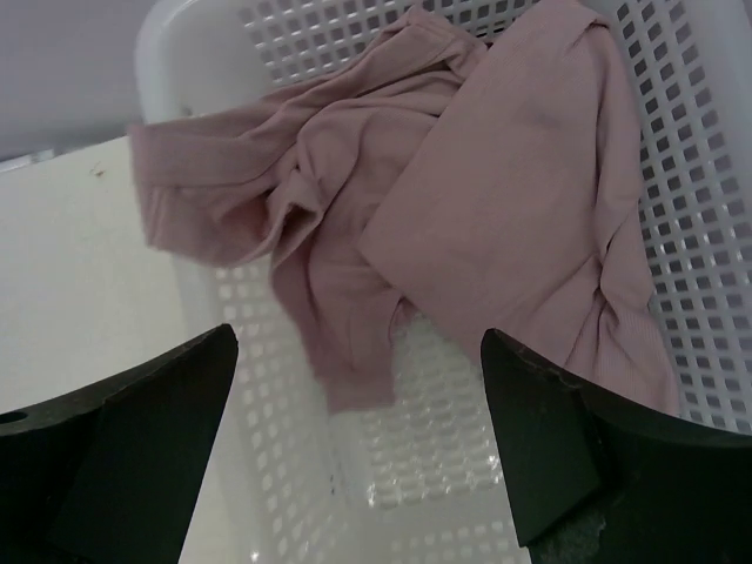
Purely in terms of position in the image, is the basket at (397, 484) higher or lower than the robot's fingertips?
Lower
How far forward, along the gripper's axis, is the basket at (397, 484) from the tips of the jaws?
10 millimetres
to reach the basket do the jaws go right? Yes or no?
Yes
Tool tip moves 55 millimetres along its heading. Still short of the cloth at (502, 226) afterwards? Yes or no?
Yes
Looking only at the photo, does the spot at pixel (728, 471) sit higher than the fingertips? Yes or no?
No
